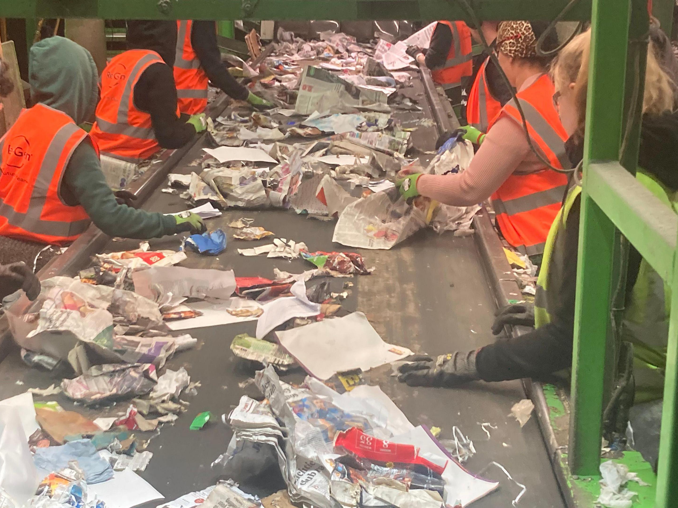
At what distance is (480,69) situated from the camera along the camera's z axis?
14.9 ft

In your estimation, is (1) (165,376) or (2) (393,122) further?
(2) (393,122)

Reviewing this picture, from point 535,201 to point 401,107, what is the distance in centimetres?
259

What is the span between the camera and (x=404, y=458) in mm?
1617

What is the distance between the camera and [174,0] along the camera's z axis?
1866 mm

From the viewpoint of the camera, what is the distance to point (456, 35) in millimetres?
6527

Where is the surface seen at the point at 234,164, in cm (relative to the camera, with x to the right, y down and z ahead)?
(-49, -42, 372)

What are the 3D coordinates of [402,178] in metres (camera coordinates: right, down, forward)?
(0.25, -0.29, 3.09)

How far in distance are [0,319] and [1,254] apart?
0.74m

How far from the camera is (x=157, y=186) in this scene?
3504 millimetres

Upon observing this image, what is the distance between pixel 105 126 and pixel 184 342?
223 cm

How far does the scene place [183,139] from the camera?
3.99m

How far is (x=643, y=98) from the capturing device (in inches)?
62.9

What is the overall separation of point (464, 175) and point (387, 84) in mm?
3178

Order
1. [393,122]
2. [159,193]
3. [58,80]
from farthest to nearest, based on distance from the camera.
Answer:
1. [393,122]
2. [159,193]
3. [58,80]

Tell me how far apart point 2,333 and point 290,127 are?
268cm

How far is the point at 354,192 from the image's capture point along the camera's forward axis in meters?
3.43

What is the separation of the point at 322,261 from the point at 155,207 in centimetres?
93

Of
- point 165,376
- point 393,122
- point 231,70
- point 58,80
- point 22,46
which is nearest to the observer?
point 165,376

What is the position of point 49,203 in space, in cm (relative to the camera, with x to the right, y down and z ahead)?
(-102, -18, 280)

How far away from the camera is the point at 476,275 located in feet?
8.72

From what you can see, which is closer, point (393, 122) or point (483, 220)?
point (483, 220)

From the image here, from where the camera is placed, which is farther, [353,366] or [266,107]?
[266,107]
